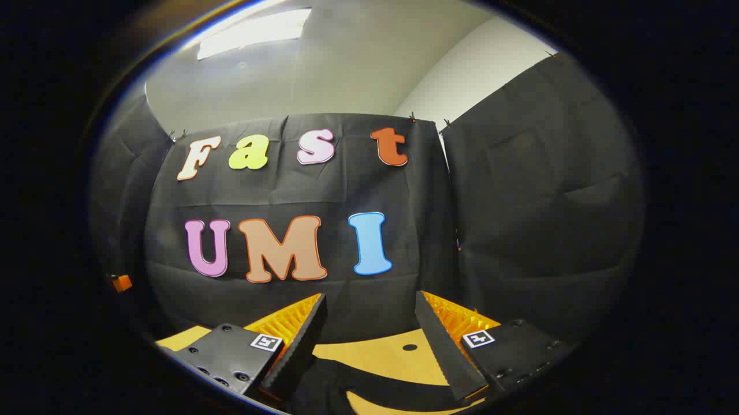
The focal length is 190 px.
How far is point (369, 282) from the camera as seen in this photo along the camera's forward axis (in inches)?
28.85

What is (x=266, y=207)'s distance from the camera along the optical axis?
722 millimetres

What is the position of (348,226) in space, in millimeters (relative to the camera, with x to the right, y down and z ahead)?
(-60, 3, 763)

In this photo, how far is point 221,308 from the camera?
1.931 ft

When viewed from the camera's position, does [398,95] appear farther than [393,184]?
Yes

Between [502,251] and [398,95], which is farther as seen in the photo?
[398,95]

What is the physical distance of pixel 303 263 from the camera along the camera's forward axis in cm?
70.8

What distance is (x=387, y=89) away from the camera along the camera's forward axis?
1.034 meters

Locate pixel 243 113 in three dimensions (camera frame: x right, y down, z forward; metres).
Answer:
(-0.872, -0.928, 0.944)

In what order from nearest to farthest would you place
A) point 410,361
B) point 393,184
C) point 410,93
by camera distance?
point 410,361 → point 393,184 → point 410,93

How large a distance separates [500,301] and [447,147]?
2.981 ft

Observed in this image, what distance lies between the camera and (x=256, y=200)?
2.364 ft

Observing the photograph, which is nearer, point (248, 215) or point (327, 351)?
point (327, 351)

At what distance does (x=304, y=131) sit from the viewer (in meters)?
0.806

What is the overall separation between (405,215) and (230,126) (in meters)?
1.127

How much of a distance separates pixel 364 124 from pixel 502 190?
0.752 meters

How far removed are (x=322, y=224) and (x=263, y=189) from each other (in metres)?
0.321

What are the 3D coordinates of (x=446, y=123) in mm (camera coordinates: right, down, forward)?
(457, -640, 837)

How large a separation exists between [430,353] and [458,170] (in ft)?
2.999

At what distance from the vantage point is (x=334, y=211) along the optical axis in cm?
76.6

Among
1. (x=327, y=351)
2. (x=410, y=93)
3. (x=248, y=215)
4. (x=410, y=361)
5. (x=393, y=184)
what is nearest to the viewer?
(x=410, y=361)

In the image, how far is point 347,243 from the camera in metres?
0.751

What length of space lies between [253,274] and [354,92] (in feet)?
4.605
